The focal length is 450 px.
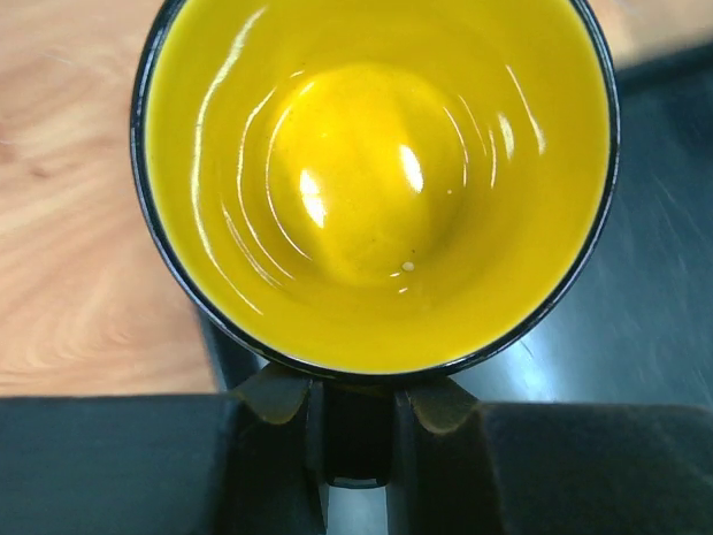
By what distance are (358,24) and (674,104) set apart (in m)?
0.21

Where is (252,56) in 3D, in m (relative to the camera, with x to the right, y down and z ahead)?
(-0.024, -0.049, 0.104)

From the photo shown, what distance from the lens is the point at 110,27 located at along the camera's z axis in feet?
0.80

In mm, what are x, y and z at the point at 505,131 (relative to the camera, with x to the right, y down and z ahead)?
(37, -34, 111)

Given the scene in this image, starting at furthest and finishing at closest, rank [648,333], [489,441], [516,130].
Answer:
1. [648,333]
2. [516,130]
3. [489,441]

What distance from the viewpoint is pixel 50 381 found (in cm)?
23.4

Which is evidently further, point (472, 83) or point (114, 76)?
point (114, 76)

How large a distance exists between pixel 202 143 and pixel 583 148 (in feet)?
0.27

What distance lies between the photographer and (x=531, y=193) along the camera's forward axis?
104 mm

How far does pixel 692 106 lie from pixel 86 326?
13.31 inches

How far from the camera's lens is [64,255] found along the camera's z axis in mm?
238

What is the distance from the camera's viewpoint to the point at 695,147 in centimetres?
22.9

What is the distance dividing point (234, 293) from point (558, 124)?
0.261 ft

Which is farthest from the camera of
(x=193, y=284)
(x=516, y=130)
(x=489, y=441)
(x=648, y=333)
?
(x=648, y=333)

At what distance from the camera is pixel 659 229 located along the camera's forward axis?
8.96 inches

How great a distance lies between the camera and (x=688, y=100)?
23.1 cm

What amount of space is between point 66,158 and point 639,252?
0.31m

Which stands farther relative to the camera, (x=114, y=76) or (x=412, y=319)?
(x=114, y=76)

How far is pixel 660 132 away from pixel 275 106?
215mm

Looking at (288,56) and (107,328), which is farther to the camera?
(107,328)

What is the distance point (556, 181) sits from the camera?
0.325 feet

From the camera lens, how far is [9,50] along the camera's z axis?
0.803 feet

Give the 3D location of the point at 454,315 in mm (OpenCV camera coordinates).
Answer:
(22, 11, 101)
